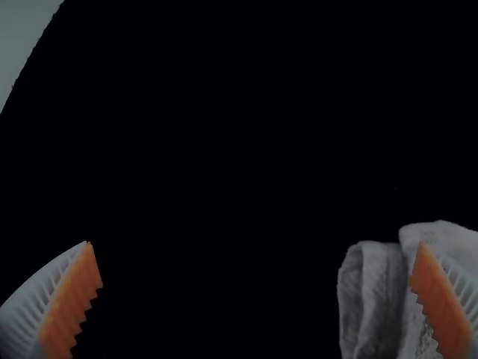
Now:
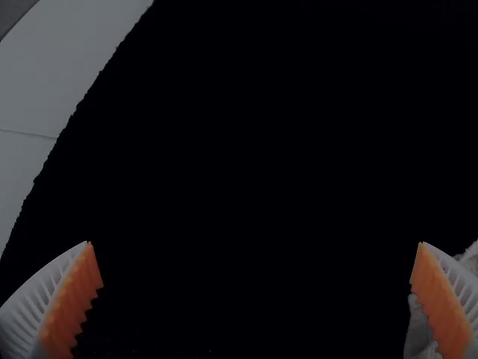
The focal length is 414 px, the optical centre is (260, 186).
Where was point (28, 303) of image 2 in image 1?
on the gripper
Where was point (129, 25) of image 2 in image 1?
[25, 60]
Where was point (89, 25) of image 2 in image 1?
out of view
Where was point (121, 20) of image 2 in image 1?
[18, 56]
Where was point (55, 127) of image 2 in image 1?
out of view
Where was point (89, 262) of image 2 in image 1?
on the gripper
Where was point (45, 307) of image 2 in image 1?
on the gripper
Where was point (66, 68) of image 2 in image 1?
out of view
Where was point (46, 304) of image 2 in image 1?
on the gripper
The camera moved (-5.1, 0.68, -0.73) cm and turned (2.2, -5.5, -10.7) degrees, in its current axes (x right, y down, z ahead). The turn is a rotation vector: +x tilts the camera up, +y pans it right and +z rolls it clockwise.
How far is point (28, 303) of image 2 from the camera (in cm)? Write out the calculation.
Match in image 1: it moves with the camera, so can't triangulate
Estimated depth ≈ 8.9 cm
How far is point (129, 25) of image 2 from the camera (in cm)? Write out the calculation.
Match in image 1: (25, 60)
Lens distortion: too large to triangulate
Estimated depth ≈ 38.7 cm
